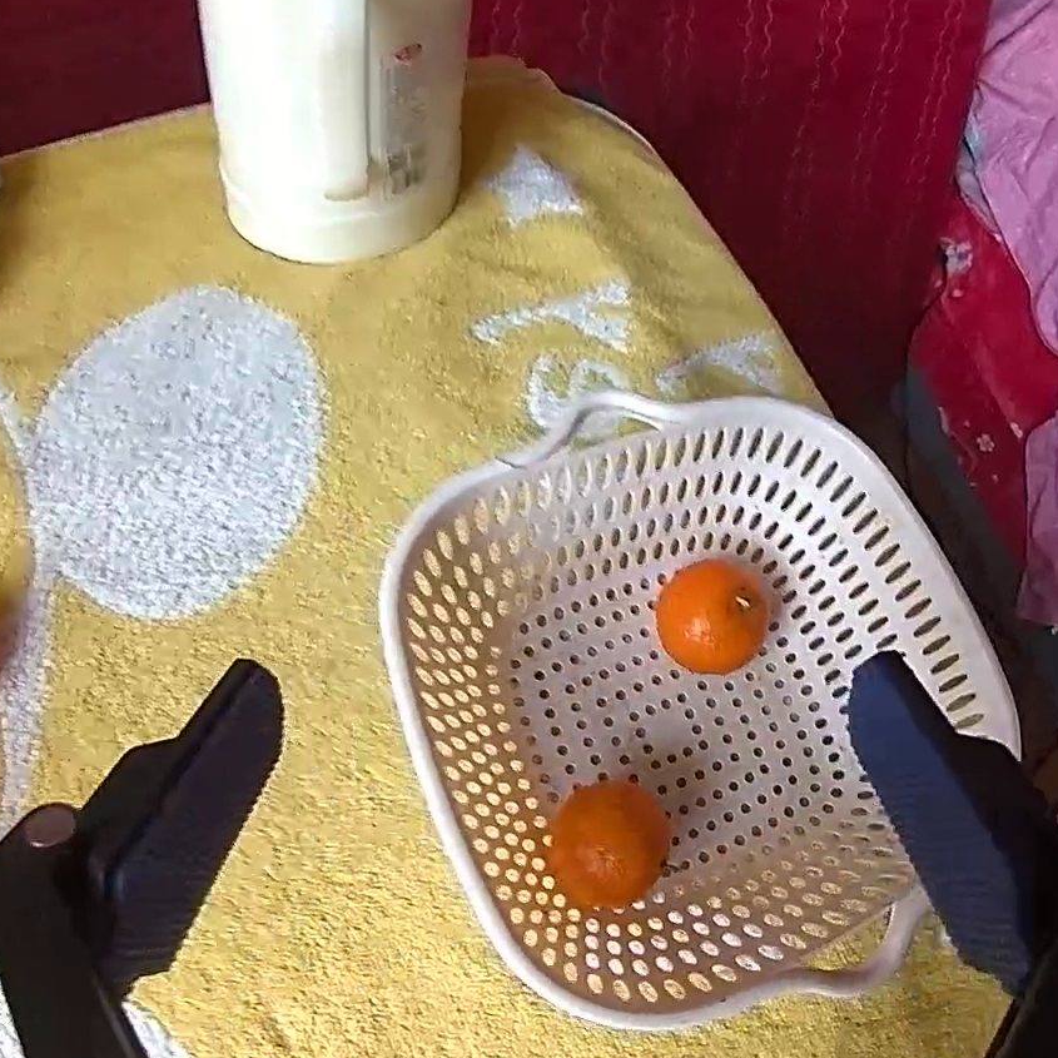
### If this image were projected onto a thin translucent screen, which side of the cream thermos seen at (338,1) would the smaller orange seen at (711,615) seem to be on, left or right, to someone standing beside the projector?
right

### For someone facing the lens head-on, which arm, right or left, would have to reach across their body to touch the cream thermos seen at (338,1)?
left

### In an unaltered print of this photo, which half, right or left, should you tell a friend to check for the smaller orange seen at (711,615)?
right

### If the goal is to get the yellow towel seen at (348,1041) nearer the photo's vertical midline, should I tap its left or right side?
left

